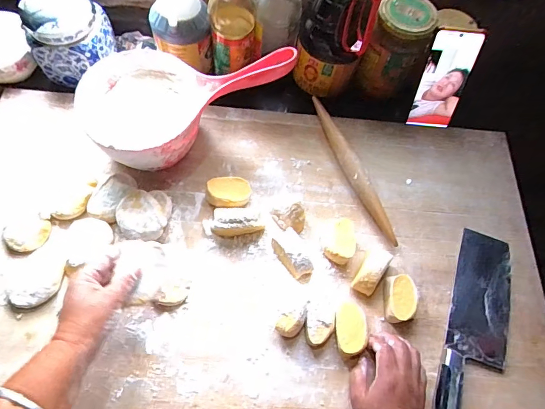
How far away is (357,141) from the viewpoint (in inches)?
23.86

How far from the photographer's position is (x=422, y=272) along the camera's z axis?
0.53m

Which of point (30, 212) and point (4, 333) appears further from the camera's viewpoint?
point (30, 212)

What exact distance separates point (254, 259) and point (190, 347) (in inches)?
5.25

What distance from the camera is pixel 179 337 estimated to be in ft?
1.57

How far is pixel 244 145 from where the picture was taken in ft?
1.94

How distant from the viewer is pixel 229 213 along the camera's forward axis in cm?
51.1

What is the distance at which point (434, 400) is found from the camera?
45.5cm

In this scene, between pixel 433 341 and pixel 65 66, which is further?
pixel 65 66

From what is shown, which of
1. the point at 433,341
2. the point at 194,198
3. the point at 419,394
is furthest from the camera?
the point at 194,198

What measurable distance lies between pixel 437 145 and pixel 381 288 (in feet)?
0.82

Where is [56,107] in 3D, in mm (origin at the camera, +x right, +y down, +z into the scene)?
(-327, -147, 594)

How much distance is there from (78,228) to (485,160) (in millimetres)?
593

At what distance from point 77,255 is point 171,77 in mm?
271

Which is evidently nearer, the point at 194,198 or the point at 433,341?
the point at 433,341

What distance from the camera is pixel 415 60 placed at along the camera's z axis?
0.56 m

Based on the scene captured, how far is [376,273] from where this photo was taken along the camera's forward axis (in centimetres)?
48.7

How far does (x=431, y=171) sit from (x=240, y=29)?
343 millimetres

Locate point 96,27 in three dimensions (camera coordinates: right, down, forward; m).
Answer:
(-0.255, -0.256, 0.570)

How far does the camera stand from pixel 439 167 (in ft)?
1.94

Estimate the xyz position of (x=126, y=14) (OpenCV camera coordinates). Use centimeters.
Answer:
(-24.2, -31.4, 65.1)

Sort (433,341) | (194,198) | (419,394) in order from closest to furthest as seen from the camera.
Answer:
1. (419,394)
2. (433,341)
3. (194,198)

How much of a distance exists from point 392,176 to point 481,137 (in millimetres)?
171
